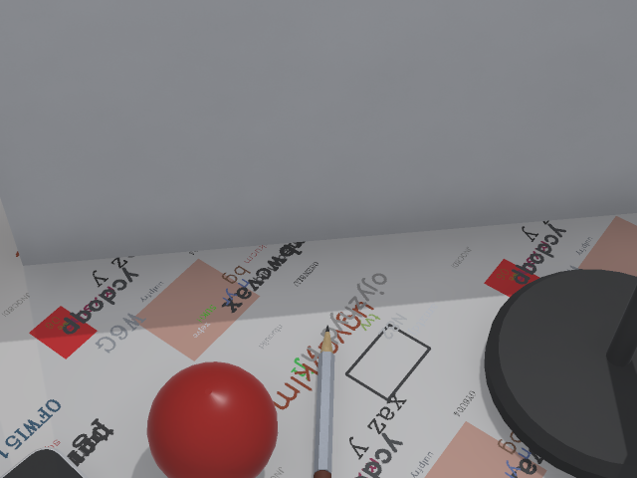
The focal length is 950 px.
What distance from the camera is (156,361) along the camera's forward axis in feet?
1.545

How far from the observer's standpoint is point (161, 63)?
425 mm

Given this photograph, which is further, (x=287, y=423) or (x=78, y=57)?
(x=287, y=423)

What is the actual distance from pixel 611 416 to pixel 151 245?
0.819ft

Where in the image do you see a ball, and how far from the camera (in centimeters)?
[212,423], 38.7 centimeters

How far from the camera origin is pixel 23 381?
462 mm

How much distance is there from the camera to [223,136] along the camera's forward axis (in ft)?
1.514

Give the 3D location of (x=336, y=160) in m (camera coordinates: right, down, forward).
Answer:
(0.009, -0.040, 0.483)

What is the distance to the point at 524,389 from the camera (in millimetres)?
442

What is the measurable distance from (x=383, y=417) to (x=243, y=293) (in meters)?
0.103

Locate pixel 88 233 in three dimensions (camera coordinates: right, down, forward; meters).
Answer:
(-0.121, -0.003, 0.499)

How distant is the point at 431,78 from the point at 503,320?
0.124 meters

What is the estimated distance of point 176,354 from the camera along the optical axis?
474 millimetres

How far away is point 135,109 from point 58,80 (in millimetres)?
37

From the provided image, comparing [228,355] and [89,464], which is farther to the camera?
[228,355]

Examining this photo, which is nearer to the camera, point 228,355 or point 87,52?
point 87,52

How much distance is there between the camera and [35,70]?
1.373 feet

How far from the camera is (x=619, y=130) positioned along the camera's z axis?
493 mm

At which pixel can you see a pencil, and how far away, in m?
(324, 409), 0.445 m
